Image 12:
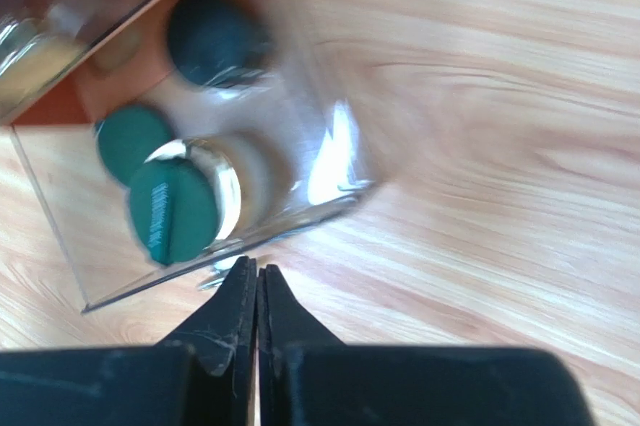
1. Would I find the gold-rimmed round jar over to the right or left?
left
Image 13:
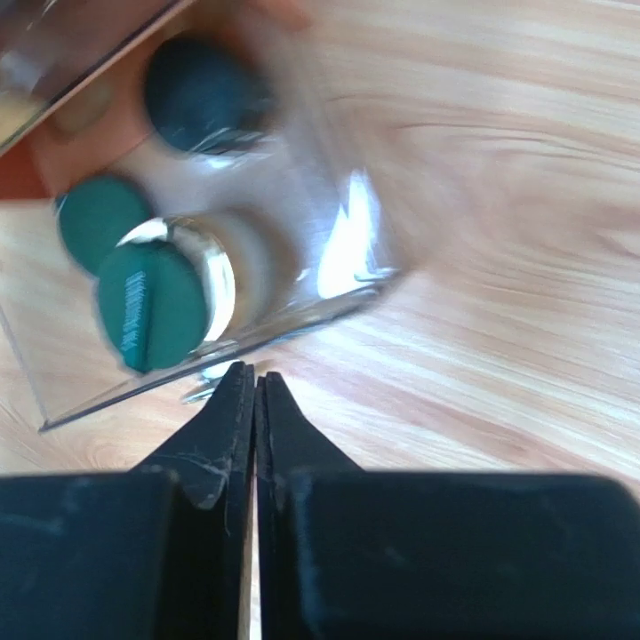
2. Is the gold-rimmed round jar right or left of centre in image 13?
left
